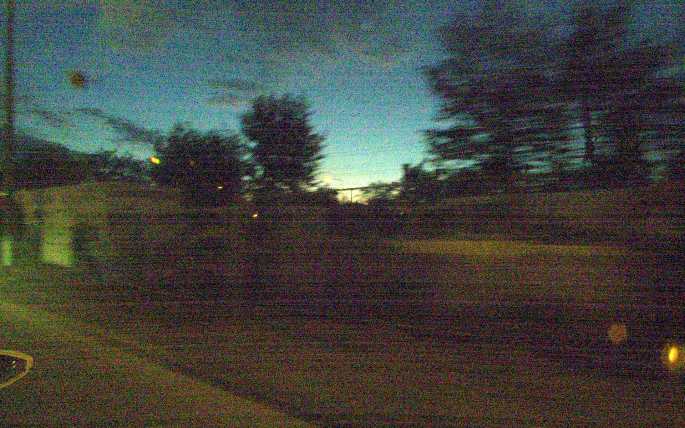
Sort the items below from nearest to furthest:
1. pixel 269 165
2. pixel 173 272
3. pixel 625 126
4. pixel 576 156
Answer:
pixel 173 272, pixel 625 126, pixel 576 156, pixel 269 165

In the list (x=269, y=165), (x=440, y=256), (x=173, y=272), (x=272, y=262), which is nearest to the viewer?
(x=440, y=256)

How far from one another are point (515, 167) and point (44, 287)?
16.4 m

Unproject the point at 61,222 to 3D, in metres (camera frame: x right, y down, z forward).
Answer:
(-8.80, 0.06, 10.94)

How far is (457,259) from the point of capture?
15.6 feet

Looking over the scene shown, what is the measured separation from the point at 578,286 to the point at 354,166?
30164mm

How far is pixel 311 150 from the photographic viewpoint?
871 inches

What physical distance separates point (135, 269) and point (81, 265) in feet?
9.82

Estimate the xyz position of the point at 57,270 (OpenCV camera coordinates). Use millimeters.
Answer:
(-8282, 1397, 10162)

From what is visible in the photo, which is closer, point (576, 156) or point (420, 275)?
point (420, 275)

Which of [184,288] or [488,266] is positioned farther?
[184,288]

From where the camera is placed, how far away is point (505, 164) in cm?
1480

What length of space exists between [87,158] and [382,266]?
3666 cm

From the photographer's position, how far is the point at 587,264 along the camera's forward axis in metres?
3.76

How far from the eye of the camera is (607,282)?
12.0 feet

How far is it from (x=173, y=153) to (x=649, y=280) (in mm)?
29091

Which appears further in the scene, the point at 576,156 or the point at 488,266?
the point at 576,156

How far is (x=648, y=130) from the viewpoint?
1230 centimetres

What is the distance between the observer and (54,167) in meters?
36.2

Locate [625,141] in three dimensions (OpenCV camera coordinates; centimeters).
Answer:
(1135, -307, 1404)

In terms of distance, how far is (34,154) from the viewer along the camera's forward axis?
1502 inches

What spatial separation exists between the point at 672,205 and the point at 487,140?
35.9 ft

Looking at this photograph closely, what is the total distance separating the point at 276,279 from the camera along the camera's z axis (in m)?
5.72
